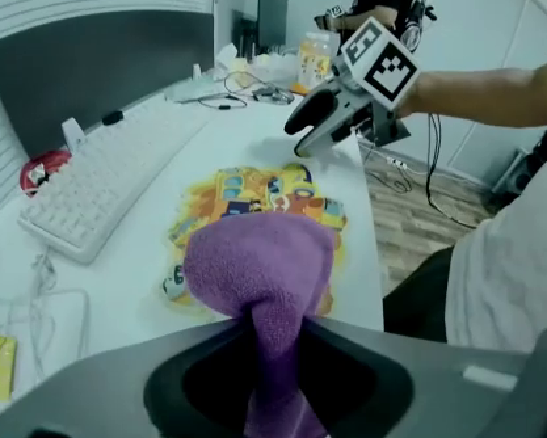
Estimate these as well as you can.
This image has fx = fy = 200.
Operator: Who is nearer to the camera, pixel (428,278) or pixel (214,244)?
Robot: pixel (214,244)
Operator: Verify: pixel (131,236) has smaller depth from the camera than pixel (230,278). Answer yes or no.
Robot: No
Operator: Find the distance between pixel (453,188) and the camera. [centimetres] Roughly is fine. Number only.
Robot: 186
